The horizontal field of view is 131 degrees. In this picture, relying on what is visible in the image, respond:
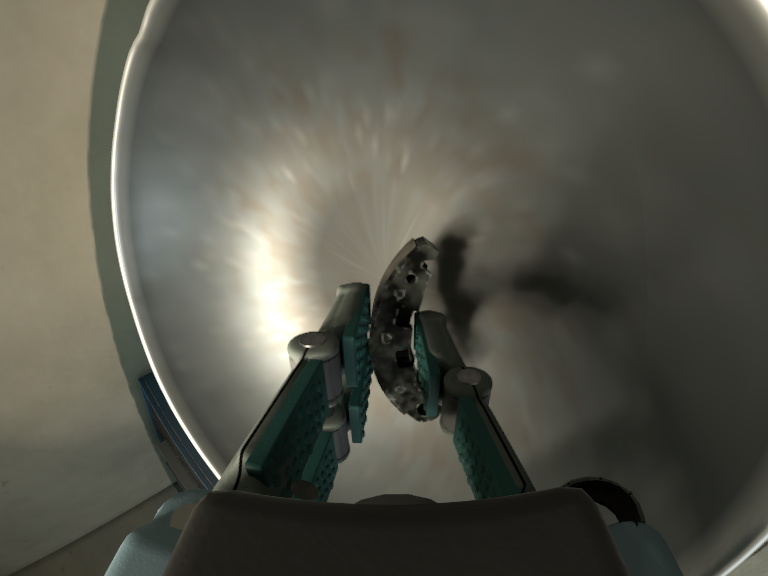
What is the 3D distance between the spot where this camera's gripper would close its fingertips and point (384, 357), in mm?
11

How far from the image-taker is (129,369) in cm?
66.9

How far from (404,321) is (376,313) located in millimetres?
20

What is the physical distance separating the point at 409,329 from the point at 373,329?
1.5 cm

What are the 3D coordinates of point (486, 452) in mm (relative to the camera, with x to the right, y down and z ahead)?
(23, 38, 68)

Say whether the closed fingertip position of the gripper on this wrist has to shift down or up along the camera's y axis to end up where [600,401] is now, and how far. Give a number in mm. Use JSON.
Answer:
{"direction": "down", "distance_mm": 21}

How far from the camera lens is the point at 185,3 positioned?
9.6 cm

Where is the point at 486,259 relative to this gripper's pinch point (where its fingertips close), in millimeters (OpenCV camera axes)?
(48, -39, 31)

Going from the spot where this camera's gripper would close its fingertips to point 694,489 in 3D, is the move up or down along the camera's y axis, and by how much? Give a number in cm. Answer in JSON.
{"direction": "down", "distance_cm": 2.9}

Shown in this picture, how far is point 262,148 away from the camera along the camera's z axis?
20.0 cm

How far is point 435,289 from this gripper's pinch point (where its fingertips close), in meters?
0.07

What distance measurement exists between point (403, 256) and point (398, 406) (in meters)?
0.07

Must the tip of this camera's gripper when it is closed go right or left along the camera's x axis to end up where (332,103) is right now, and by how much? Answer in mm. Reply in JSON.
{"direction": "left", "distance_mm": 32}

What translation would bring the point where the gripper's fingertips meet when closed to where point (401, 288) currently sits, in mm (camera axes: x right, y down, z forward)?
(3, -24, -1)

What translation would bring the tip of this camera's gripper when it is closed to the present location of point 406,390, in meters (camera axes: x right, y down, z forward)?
(0.007, 0.021, 0.014)

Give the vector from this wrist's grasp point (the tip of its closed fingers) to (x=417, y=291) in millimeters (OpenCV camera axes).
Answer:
(10, -23, -1)

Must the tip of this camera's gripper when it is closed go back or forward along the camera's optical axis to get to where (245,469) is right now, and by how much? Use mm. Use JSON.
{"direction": "back", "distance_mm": 79}

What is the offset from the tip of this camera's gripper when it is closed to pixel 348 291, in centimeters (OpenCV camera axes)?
(-1.7, -2.3, -0.2)

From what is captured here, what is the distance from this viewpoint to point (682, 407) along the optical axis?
65 millimetres

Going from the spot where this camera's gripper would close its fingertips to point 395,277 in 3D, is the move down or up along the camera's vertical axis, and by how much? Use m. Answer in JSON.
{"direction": "up", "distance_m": 0.029}
